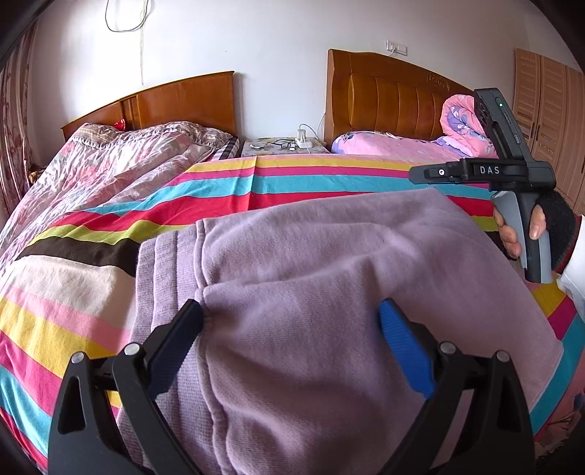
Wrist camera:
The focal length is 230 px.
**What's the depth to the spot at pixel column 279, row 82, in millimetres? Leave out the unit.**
1226

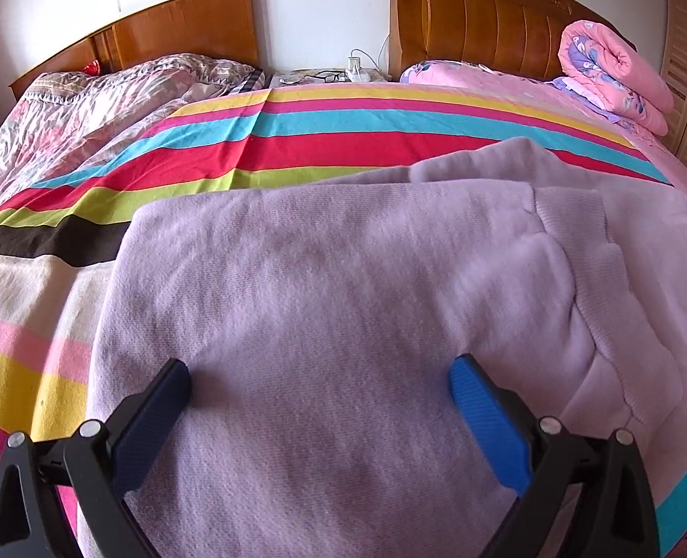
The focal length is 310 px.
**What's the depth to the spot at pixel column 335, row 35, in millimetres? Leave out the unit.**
1143

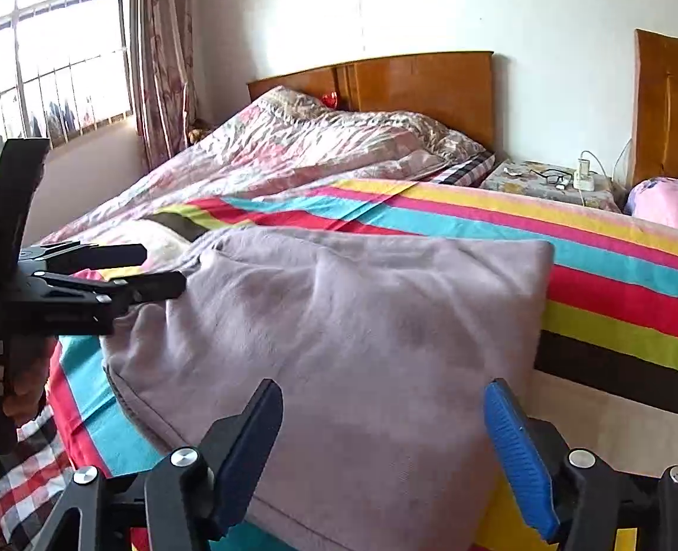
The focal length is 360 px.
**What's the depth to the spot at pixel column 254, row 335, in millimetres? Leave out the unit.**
235

